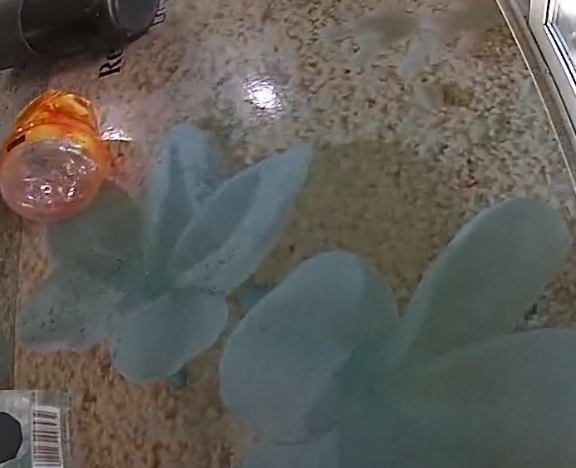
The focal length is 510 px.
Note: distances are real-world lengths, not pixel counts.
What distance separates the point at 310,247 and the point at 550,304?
0.373ft

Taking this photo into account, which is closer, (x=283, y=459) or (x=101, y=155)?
(x=283, y=459)

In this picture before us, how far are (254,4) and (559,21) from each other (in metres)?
1.06

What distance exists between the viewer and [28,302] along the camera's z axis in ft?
0.97

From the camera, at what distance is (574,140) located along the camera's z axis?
986mm

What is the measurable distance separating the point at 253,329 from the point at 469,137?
14.2 cm

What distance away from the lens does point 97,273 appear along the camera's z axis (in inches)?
11.11

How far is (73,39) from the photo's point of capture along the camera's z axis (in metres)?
0.33

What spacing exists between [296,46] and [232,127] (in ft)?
0.22

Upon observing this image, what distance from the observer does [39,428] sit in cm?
20.9

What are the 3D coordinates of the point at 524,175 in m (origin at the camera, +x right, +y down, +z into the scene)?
(0.111, -0.033, 0.226)

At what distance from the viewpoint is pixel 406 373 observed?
0.21 metres

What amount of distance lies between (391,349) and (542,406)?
0.229ft

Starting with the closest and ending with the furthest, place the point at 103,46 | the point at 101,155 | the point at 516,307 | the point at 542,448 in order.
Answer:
the point at 542,448 < the point at 516,307 < the point at 101,155 < the point at 103,46

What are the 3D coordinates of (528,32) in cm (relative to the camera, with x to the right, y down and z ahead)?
(59.3, -57.1, 117.3)

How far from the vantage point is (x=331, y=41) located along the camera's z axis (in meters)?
0.29

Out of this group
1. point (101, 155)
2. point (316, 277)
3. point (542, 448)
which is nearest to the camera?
point (542, 448)

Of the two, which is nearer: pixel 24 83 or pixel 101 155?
pixel 101 155

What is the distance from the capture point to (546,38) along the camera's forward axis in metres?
1.08

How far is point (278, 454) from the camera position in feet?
0.69

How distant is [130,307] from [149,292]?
0.046ft

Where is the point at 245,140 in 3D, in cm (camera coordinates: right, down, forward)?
(-2.4, -5.3, 28.3)
